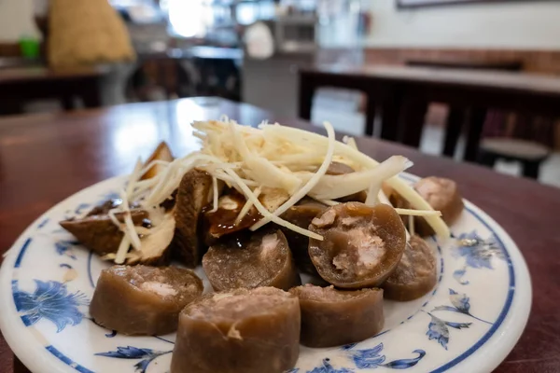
I need the length of the dark brown meat slice at (143, 298). Report lengths in inches. Tell me briefly. It measures roughly 1.5 inches.
How far off is the dark brown meat slice at (143, 298) from whoever took this picture in inches? Tell me briefly. Estimated at 8.7 inches.
Let me know the depth of the shredded ginger. Report lengths in inches. Tell me briefly. That's 10.5 inches.
